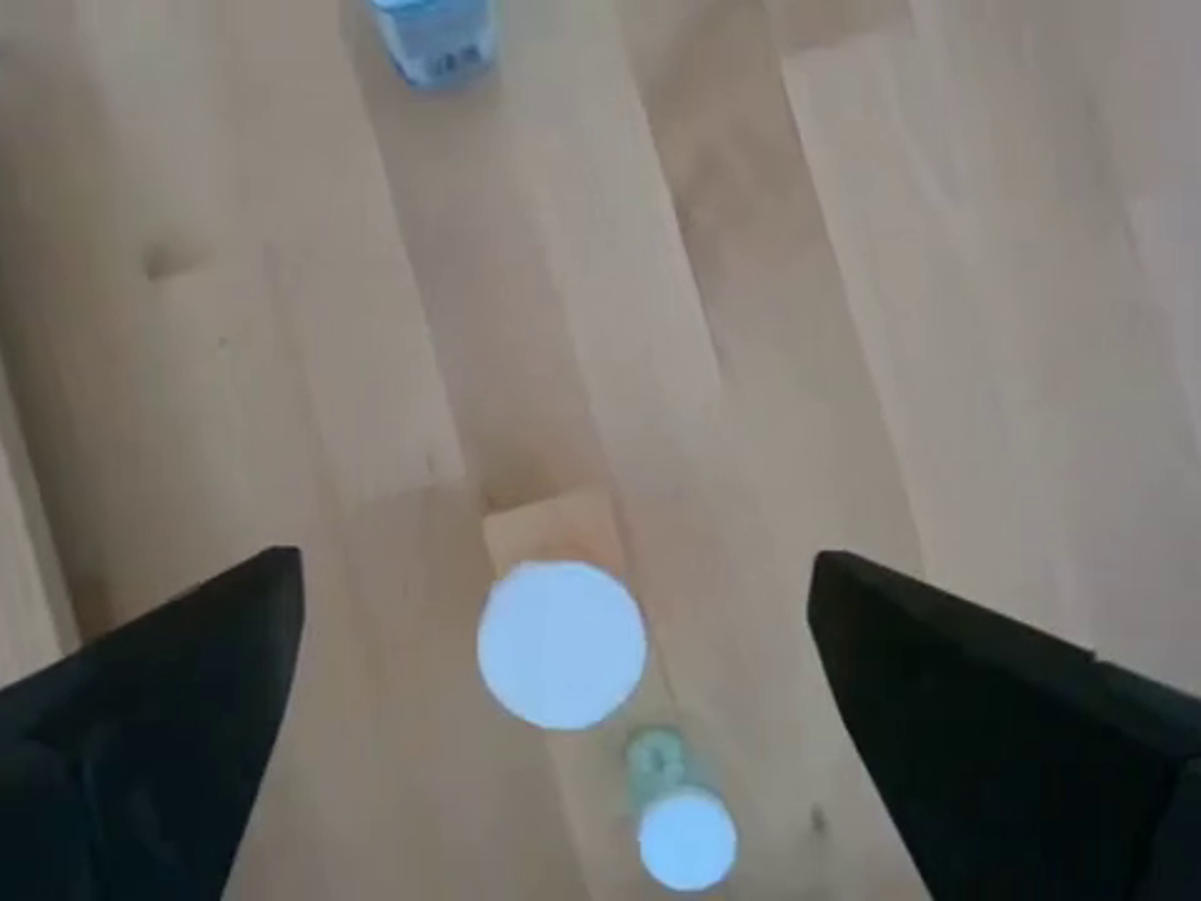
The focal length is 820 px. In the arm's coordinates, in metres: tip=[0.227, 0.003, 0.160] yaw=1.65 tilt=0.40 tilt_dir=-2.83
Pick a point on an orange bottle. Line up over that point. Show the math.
Orange bottle: at (561, 644)
Spot straight below the gripper: (562, 518)
Error right in the image ≈ 0.000 m
Error up in the image ≈ -0.030 m
Image right, in the arm's axes = (cos(yaw), sin(yaw)) = (cos(1.65), sin(1.65)) = (-0.079, 0.997)
Image up, in the arm's axes = (-sin(yaw), cos(yaw)) = (-0.997, -0.079)
Move = error right * image right + error up * image up = 0.000 * (-0.079, 0.997) + (-0.030) * (-0.997, -0.079) = (0.030, 0.002) m
Goal = tip + move = (0.227, 0.003) + (0.030, 0.002) = (0.257, 0.005) m
Distance to move = sqrt(0.030^2 + 0.002^2) = 0.030 m
Lined up before the move (within 0.02 m)? 0.030 >= 0.02, so no
